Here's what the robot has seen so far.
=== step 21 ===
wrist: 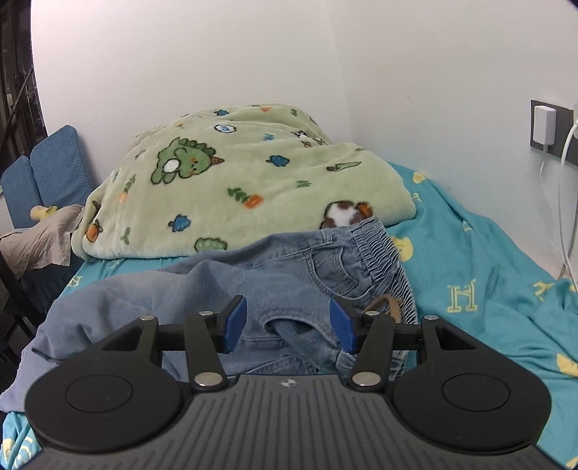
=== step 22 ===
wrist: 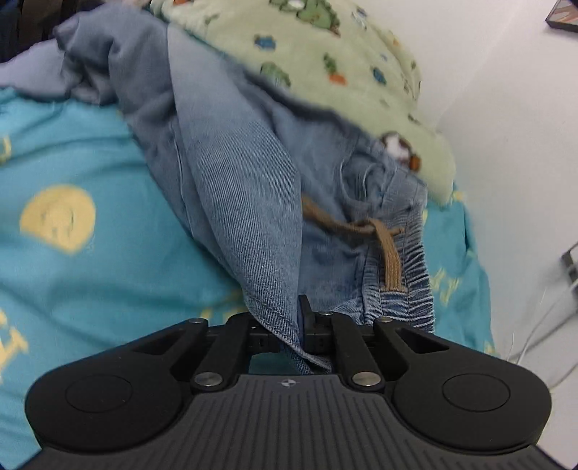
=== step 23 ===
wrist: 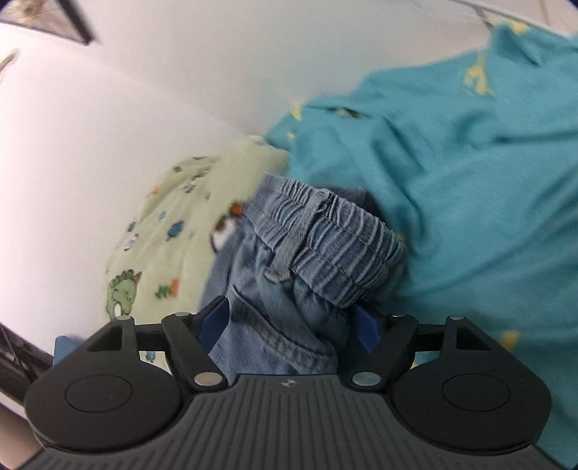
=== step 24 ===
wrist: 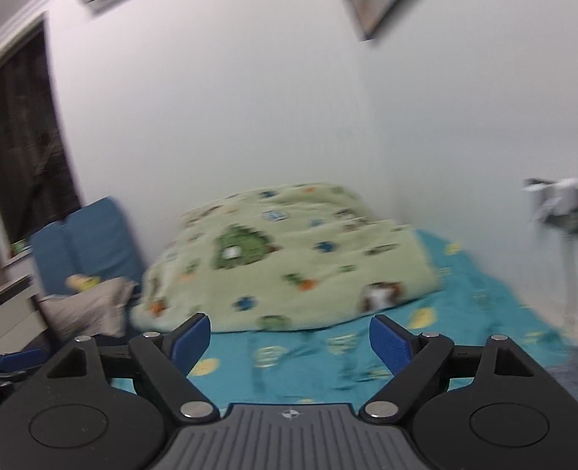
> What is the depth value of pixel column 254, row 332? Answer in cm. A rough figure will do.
Relative to the camera, pixel column 254, row 332 sits at a depth of 72 centimeters.
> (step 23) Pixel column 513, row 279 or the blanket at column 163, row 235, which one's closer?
Looking at the blanket at column 163, row 235 and pixel column 513, row 279, what sits nearer the lens is pixel column 513, row 279.
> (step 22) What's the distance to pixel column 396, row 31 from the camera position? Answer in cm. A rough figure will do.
Pixel column 396, row 31 lies at roughly 78 centimeters from the camera.
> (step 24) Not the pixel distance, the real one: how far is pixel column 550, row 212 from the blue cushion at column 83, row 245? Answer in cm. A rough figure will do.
distance from pixel column 550, row 212 to the blue cushion at column 83, row 245 is roughly 165 centimeters
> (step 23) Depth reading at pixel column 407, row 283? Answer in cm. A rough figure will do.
The depth of pixel column 407, row 283 is 13 centimeters.
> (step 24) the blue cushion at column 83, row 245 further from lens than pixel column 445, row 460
yes
